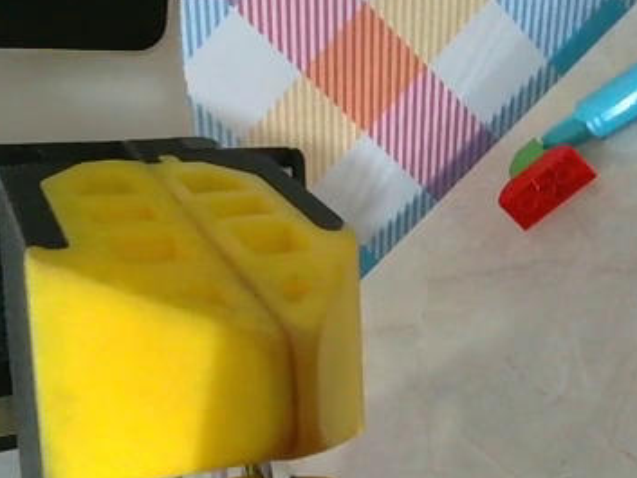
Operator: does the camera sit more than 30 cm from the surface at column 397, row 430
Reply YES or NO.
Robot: YES
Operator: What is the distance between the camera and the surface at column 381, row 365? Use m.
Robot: 0.568 m
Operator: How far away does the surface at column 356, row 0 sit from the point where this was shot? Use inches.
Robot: 26.3 in
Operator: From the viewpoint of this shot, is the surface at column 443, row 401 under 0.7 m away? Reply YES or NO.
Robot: YES
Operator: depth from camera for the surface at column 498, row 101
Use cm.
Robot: 73.0 cm
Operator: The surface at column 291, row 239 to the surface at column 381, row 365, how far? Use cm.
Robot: 47.6 cm
